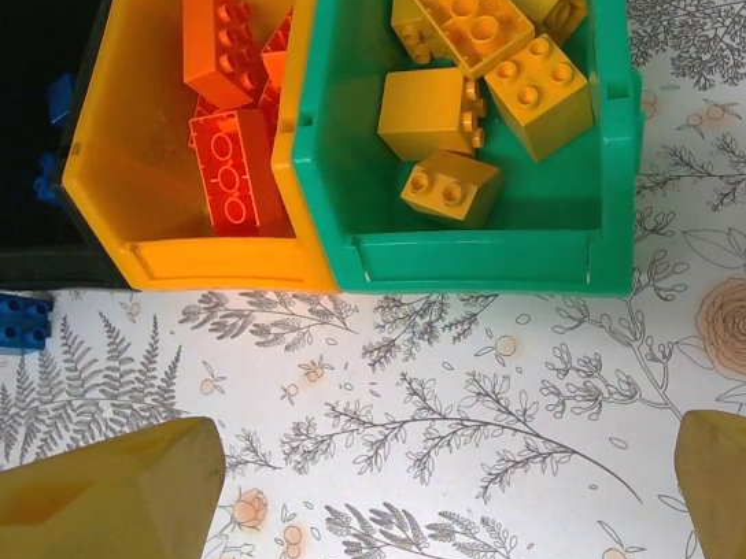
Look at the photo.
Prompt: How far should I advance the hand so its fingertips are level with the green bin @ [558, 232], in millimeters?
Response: It's 107 millimeters.

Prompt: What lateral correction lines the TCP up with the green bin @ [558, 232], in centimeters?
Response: About 4.2 centimeters right, I think.

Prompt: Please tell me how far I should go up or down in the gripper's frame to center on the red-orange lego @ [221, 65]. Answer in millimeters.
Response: Move the gripper 37 millimeters up.

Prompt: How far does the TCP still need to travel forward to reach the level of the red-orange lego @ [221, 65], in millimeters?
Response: Around 204 millimeters to go.

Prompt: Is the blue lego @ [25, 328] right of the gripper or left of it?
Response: The blue lego @ [25, 328]? left.

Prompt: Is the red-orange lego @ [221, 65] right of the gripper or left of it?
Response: Pretty sure it's left.

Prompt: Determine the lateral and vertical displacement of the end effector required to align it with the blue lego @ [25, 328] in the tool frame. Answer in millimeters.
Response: The gripper should go 248 millimeters left and 111 millimeters down.

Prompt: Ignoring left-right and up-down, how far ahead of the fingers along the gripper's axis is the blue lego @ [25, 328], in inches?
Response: Roughly 7.6 inches ahead of the tips.

